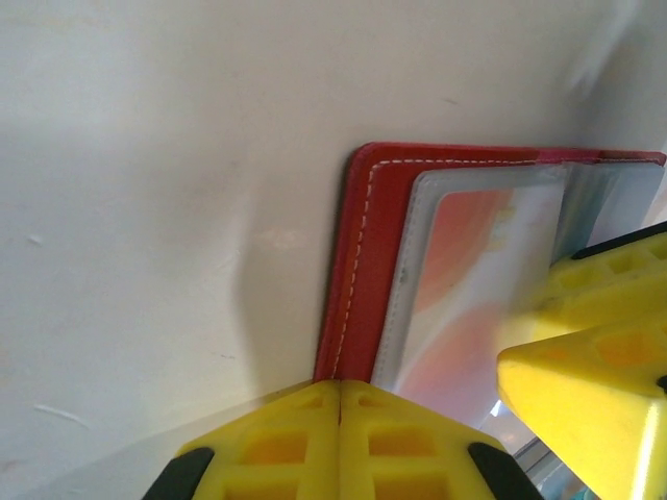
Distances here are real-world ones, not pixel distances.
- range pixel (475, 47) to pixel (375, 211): 4 cm.
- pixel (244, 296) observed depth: 7 cm.
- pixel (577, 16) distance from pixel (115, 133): 11 cm.
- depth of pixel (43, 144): 5 cm.
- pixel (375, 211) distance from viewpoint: 7 cm.
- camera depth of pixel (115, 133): 5 cm.
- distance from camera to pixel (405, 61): 7 cm.
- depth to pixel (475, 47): 8 cm.
